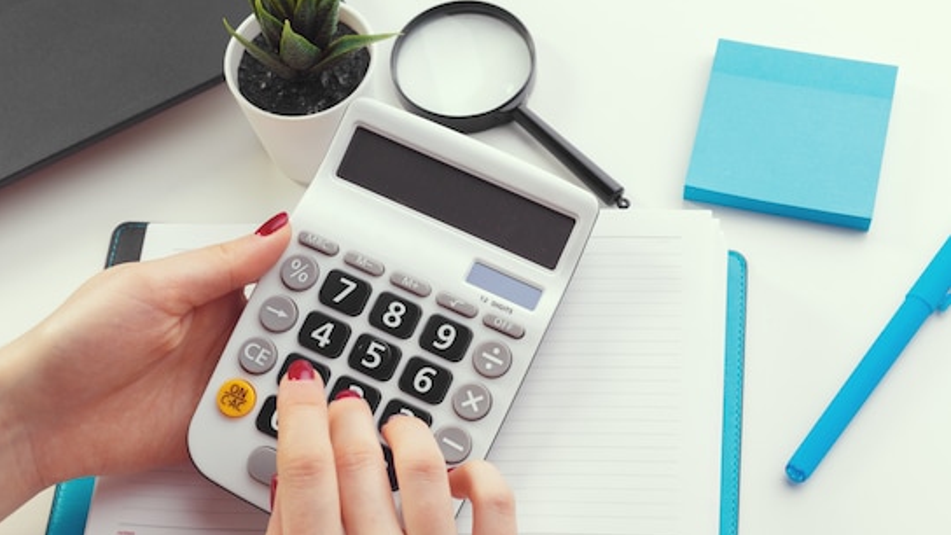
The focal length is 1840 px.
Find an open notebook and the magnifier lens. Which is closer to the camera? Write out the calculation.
Open notebook: pixel (576, 495), depth ≈ 68.7 cm
Magnifier lens: pixel (464, 65), depth ≈ 77.4 cm
Depths: 68.7 < 77.4
Closer to the camera: open notebook
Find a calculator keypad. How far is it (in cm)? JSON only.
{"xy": [373, 348], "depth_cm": 68.8}
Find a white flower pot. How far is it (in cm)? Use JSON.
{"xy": [296, 130], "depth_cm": 72.6}
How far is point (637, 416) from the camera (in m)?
0.699
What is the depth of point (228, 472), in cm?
68.0
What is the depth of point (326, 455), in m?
0.623
